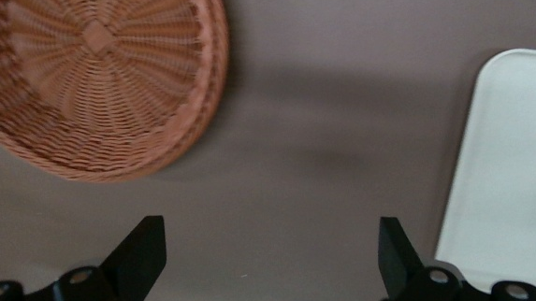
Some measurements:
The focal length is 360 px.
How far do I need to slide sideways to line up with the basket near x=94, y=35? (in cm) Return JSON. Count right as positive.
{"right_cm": -20.4}
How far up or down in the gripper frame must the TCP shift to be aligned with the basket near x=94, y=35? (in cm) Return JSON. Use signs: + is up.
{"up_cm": 8.8}
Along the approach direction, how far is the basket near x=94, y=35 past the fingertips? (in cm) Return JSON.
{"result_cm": 23.3}
